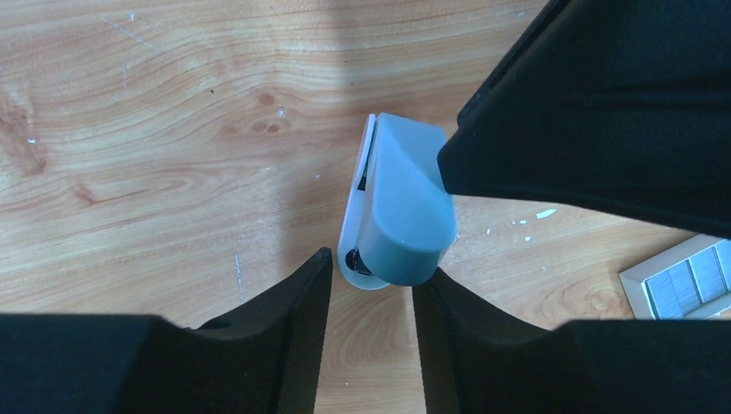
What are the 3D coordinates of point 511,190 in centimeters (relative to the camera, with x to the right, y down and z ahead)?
(3.1, -0.5, 8.3)

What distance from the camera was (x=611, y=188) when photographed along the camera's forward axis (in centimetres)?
7.2

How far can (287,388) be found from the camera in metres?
0.073

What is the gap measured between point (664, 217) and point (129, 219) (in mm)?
167

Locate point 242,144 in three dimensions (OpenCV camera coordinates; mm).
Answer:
(-51, -26, 145)

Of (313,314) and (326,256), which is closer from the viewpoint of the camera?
(313,314)

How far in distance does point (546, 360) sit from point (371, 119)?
10.8 centimetres

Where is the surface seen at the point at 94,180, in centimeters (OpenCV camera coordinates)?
(-10.7, -1.2, 14.1)

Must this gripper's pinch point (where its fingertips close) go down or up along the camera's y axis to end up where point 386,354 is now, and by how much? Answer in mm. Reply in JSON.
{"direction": "down", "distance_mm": 44}

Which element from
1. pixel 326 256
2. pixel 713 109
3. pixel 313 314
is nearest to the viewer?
pixel 713 109

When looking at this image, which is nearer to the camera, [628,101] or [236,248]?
[628,101]

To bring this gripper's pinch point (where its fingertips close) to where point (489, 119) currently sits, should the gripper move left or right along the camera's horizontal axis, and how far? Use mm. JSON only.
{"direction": "right", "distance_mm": 24}

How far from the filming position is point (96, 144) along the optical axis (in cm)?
14.0

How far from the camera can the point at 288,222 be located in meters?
0.150

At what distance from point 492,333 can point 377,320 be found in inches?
3.72

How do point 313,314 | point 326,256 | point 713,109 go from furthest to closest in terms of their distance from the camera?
point 326,256, point 313,314, point 713,109

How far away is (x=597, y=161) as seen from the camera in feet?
0.231

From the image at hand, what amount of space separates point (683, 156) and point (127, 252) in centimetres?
17.3

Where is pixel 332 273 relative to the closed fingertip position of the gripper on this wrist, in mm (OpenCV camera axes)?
(-16, 7, 3)

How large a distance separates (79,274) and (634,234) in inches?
9.24

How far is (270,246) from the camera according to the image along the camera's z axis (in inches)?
5.93

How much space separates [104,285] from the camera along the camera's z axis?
0.146 metres

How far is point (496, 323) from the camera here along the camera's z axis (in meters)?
0.076

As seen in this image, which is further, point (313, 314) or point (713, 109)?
point (313, 314)

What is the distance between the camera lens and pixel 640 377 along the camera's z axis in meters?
0.031

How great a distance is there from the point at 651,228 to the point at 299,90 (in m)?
0.166

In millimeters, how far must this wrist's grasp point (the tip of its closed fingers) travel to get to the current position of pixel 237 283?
55
